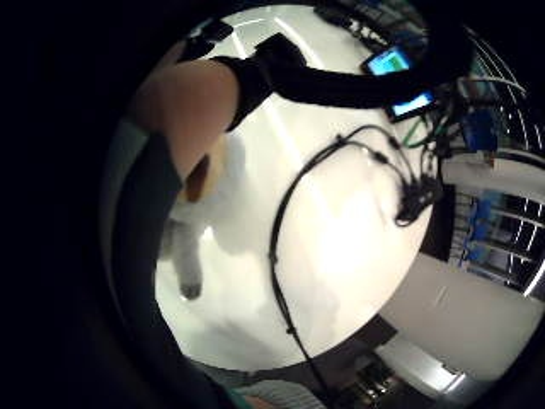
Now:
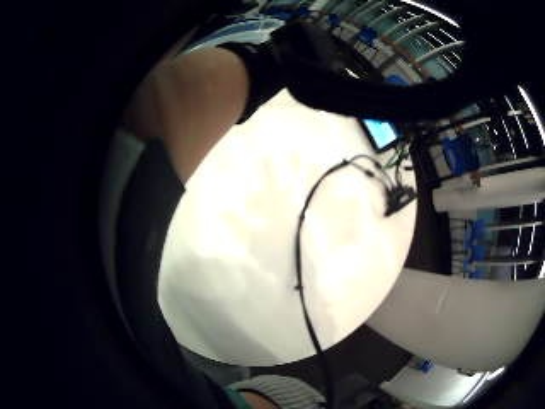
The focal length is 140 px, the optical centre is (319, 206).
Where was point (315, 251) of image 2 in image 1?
[294, 287]
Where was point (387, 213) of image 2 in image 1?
[401, 216]
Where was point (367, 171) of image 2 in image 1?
[377, 154]
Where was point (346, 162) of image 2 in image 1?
[343, 142]
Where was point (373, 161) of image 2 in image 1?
[387, 135]
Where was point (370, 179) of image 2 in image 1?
[382, 167]
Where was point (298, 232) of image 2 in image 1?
[265, 271]
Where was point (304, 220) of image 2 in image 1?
[271, 253]
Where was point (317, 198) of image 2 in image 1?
[290, 215]
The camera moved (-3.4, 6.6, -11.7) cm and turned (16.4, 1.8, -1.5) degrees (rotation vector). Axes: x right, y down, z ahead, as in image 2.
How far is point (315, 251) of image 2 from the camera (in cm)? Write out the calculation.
In image 1: (294, 287)
Lens distortion: too large to triangulate
Depth ≈ 24.3 cm
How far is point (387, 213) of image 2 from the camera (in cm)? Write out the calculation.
In image 1: (401, 216)
Lens distortion: too large to triangulate
Depth ≈ 33.2 cm
